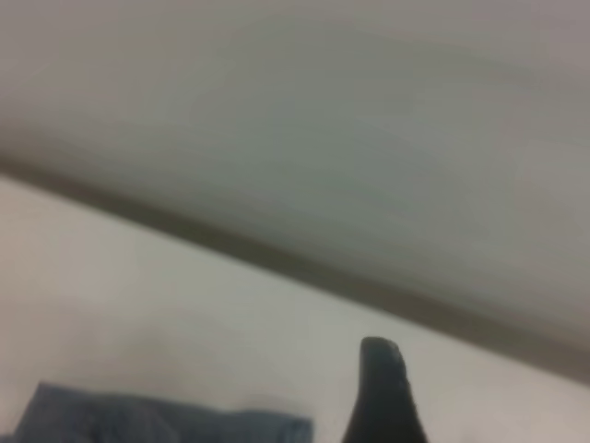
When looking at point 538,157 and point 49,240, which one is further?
point 49,240

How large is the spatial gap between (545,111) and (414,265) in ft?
0.770

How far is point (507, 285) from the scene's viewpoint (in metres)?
0.548

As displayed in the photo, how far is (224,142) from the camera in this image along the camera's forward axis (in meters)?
0.544

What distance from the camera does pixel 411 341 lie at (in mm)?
532

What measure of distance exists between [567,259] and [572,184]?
0.315 ft

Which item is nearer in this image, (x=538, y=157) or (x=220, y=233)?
(x=538, y=157)

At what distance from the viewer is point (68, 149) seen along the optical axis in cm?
67.4

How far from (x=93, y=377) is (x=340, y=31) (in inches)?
14.87

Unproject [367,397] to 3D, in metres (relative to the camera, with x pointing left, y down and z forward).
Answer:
(-0.013, 0.030, 0.098)

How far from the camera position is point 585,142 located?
39.0 cm

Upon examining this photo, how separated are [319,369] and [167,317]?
0.514ft

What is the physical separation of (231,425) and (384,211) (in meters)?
0.240

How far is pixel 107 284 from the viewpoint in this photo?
570 millimetres

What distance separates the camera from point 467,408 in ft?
1.650

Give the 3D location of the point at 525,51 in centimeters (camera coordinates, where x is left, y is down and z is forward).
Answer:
(-14.7, -10.9, 35.2)

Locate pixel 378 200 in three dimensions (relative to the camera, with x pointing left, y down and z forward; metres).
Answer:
(-0.083, -0.024, 0.523)

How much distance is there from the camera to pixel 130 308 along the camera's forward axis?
557mm

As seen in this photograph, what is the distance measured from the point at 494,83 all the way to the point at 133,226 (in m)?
0.391

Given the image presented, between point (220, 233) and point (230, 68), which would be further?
point (220, 233)

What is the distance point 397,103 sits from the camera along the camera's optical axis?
1.389 feet
